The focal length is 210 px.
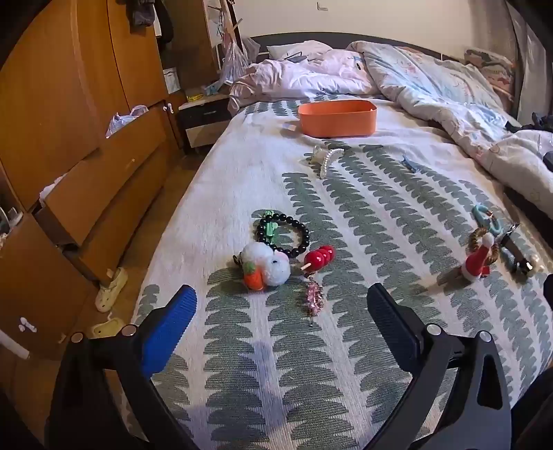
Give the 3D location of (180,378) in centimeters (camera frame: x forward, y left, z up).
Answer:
(13.8, 8.6, -13.4)

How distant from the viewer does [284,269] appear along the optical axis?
0.642ft

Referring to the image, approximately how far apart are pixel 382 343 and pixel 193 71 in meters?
1.97

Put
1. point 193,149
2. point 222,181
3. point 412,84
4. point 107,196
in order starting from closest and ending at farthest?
point 222,181 < point 107,196 < point 412,84 < point 193,149

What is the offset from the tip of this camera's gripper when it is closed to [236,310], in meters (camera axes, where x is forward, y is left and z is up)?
(0.064, 0.040, -0.048)

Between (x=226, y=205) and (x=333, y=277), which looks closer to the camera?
(x=333, y=277)

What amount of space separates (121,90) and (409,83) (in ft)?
5.03

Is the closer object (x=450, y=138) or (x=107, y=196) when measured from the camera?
(x=450, y=138)

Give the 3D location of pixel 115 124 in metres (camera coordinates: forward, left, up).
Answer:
(0.687, 0.742, 0.463)

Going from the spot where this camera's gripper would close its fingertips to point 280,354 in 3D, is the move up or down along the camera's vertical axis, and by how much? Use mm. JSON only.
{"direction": "down", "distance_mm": 74}

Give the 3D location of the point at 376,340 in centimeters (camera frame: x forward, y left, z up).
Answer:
(15.6, -8.8, -10.2)

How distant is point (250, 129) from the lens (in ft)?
1.90

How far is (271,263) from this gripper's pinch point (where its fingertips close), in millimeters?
65

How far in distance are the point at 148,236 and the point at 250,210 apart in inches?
34.91

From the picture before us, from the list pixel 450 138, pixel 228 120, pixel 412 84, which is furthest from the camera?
pixel 228 120

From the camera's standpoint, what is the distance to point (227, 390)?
131 millimetres

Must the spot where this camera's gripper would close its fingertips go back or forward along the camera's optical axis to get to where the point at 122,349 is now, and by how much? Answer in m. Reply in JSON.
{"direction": "back", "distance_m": 0.079}

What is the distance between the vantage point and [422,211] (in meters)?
0.26

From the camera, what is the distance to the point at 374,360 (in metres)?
0.14

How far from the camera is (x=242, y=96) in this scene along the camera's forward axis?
0.88 m

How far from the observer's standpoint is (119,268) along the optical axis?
75.3cm

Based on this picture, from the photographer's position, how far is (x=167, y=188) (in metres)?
1.23

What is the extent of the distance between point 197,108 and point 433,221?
1570 millimetres

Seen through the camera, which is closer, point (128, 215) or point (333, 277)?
point (333, 277)

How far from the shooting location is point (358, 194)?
306mm

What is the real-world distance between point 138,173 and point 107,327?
70.5 centimetres

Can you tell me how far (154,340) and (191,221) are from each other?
27.0 cm
